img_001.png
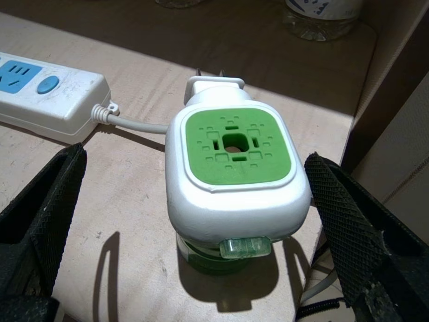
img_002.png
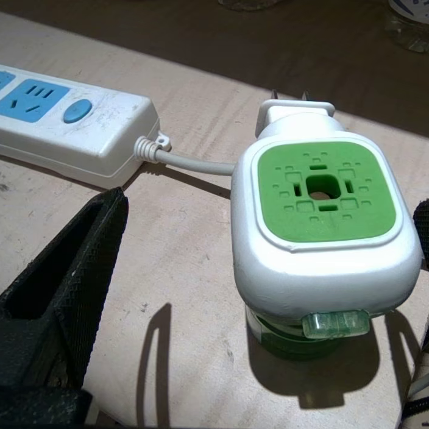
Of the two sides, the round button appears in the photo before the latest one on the left.
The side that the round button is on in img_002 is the left.
